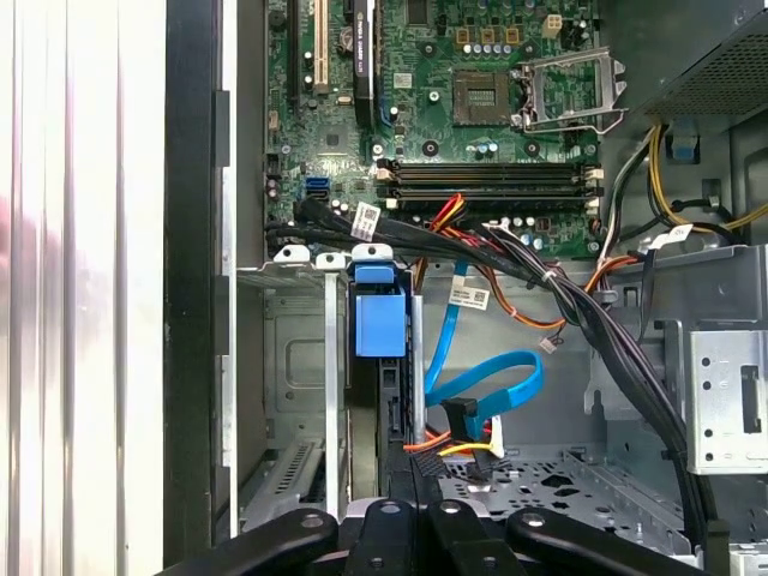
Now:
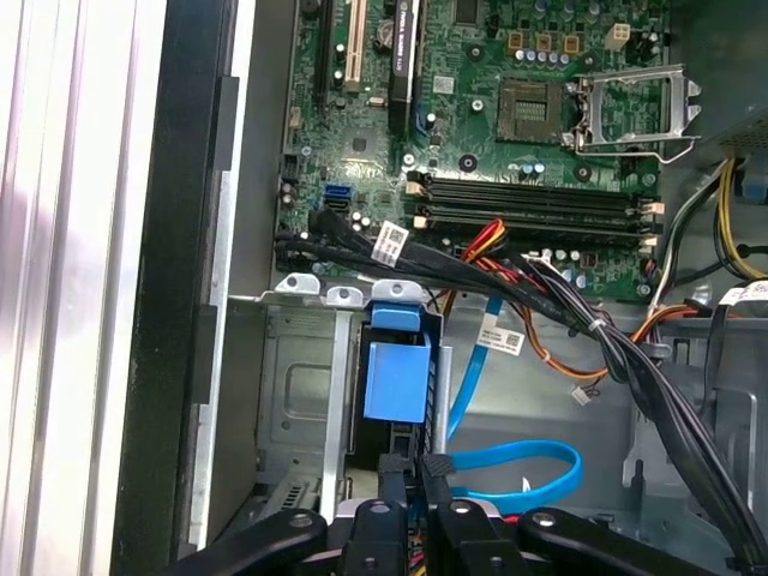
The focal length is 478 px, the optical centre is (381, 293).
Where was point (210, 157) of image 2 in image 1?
[212, 157]
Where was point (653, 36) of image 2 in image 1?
[582, 23]
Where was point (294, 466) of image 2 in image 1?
[300, 431]
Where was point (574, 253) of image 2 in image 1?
[529, 219]
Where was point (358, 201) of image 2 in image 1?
[336, 189]
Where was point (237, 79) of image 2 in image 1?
[227, 92]
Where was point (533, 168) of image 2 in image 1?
[488, 148]
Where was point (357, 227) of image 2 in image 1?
[336, 212]
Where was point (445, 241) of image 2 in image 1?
[416, 219]
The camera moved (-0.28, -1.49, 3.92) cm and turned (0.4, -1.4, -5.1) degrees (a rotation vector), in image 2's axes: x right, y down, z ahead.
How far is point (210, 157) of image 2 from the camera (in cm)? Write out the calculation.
In image 1: (212, 157)
Lens distortion: small
With the camera's turn undone = (212, 157) rotated by (-0.4, 1.4, 5.1) degrees = (238, 148)
Disparity in x = 238 - 210 = 28 px
Pixels from centre = 238 - 381 = -143 px
Depth = (focal length · move right - pixels from centre · move ahead) / disparity = (478 · (-0.28) - (-143) · 3.92) / 28 = (-133.84 - (-560.56)) / 28 = 426.72 / 28 = 15.2 cm
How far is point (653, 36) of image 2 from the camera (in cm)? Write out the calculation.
In image 1: (582, 23)
Lens distortion: small
With the camera's turn undone = (582, 23) rotated by (-0.4, 1.4, 5.1) degrees = (618, 44)
Disparity in x = 618 - 653 = -35 px
Pixels from centre = 618 - 381 = 237 px
Depth = (focal length · move right - pixels from centre · move ahead) / disparity = (478 · (-0.28) - 237 · 3.92) / (-35) = (-133.84 - 929.04) / (-35) = -1062.88 / (-35) = 30.4 cm
